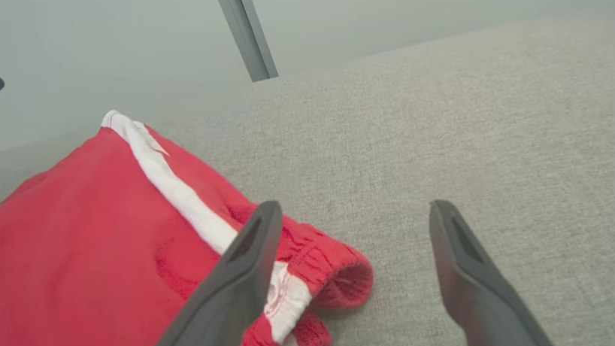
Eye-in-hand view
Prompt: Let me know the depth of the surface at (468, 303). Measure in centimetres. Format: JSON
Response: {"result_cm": 7.4}

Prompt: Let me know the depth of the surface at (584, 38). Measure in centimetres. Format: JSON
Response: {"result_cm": 31.6}

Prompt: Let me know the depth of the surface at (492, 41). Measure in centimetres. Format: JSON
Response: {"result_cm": 36.0}

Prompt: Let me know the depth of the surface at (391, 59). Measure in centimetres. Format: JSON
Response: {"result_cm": 38.9}

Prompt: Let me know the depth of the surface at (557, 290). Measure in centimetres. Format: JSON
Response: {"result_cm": 14.4}

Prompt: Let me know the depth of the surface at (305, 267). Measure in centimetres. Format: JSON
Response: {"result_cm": 14.5}

